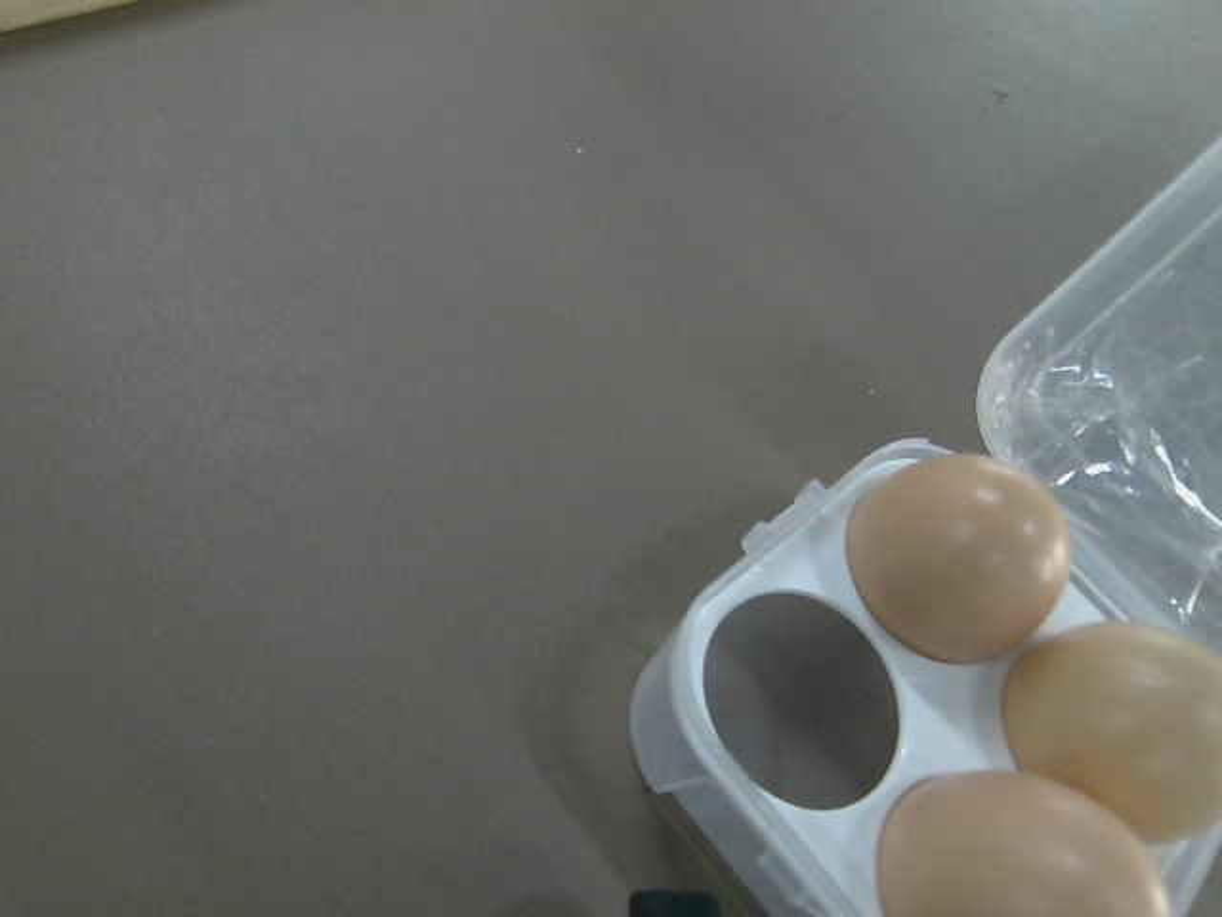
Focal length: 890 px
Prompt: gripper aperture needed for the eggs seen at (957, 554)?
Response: ~4.1 cm.

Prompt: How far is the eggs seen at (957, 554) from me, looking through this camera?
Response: ~16.7 cm.

